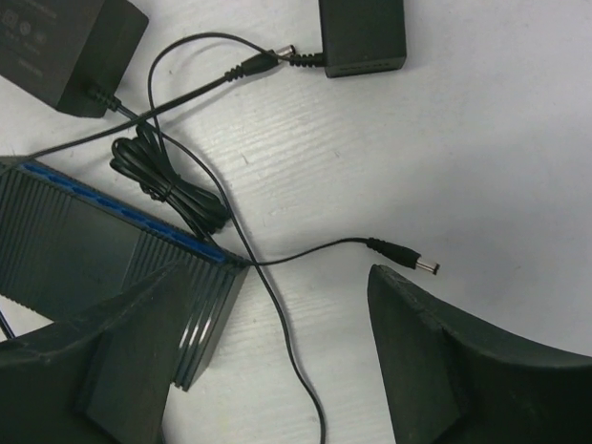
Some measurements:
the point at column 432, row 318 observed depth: 9.1 centimetres
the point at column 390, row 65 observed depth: 18.0 centimetres
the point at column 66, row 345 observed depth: 7.2 centimetres
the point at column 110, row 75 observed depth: 20.0 centimetres
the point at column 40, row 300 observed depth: 20.3 centimetres
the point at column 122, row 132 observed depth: 21.4 centimetres
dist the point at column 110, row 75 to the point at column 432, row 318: 18.7 centimetres
